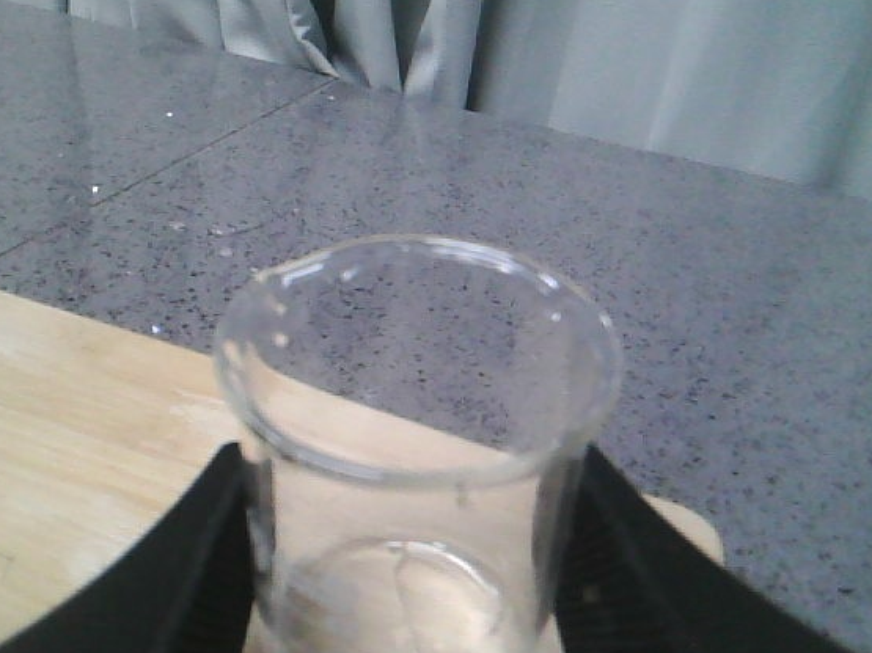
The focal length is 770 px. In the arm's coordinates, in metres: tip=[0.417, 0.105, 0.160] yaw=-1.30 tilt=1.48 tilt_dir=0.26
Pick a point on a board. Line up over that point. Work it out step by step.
Board: at (47, 435)
Spot straight below the gripper: (418, 501)
Error right in the picture ≈ -0.071 m
Error up in the picture ≈ 0.036 m
Picture right, in the arm's axes = (cos(yaw), sin(yaw)) = (cos(-1.30), sin(-1.30)) = (0.267, -0.964)
Picture up, in the arm's axes = (-sin(yaw), cos(yaw)) = (0.964, 0.267)
Move = error right * picture right + error up * picture up = -0.071 * (0.267, -0.964) + 0.036 * (0.964, 0.267) = (0.016, 0.078) m
Goal = tip + move = (0.417, 0.105) + (0.016, 0.078) = (0.433, 0.183) m
Length of the move = sqrt(0.016^2 + 0.078^2) = 0.080 m
Lined up before the move (within 0.02 m)? 0.080 >= 0.02, so no
